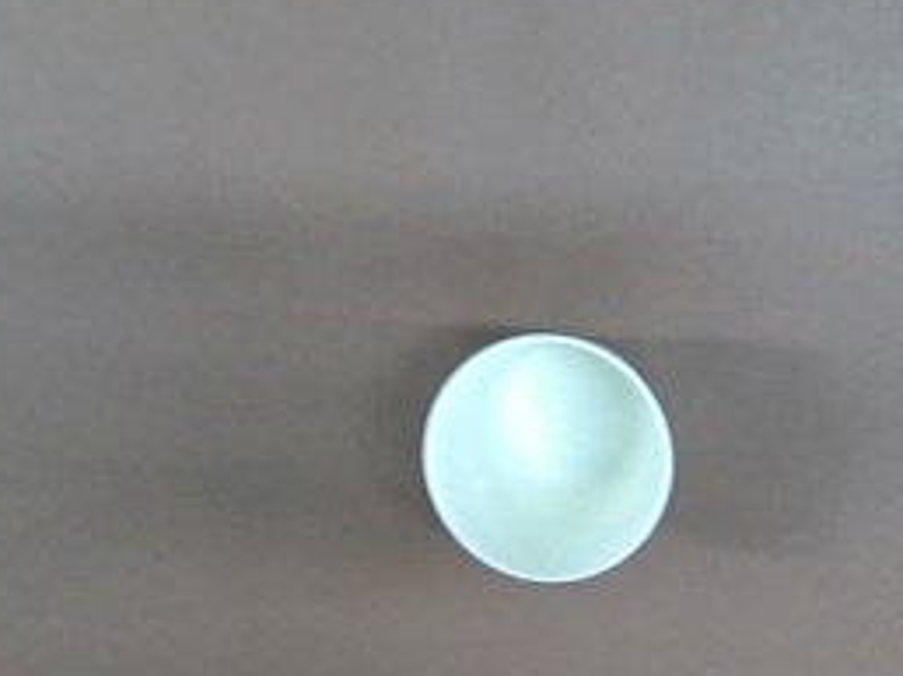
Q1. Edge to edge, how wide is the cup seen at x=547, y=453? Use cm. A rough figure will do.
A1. The cup seen at x=547, y=453: about 8 cm.

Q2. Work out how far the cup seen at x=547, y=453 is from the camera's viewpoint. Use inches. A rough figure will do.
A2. 19 in.

